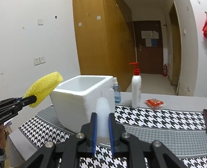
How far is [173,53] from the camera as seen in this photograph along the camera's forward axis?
83.96 inches

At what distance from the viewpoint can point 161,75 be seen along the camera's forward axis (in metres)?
3.382

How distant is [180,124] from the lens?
10.97 inches

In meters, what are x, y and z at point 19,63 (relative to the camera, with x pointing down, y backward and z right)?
(-0.240, -0.828, -0.924)

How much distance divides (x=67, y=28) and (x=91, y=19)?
421 millimetres

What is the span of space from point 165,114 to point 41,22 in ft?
5.104

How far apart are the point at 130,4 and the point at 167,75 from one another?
280.9cm

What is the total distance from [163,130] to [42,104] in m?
1.325

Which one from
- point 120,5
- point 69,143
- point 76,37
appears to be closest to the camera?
point 69,143

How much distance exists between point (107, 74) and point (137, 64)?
47.56 inches

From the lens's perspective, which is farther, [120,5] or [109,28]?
[120,5]

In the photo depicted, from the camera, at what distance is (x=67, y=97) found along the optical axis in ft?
0.878

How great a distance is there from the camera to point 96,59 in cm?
159.9

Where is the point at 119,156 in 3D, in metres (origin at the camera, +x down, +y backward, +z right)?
(0.054, -0.062, 0.012)

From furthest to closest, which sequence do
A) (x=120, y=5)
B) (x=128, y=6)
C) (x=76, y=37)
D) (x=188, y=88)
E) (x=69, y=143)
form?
(x=128, y=6), (x=120, y=5), (x=76, y=37), (x=188, y=88), (x=69, y=143)

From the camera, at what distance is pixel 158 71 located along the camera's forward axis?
11.361ft

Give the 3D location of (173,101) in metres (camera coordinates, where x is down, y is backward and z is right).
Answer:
(0.083, -0.431, 0.361)

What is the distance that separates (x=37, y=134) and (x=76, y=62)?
1.535 m

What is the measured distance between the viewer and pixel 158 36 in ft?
9.882

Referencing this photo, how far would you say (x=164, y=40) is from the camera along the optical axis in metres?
2.955

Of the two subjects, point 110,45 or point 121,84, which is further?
point 121,84

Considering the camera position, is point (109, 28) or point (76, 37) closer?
point (109, 28)

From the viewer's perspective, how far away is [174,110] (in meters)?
0.363
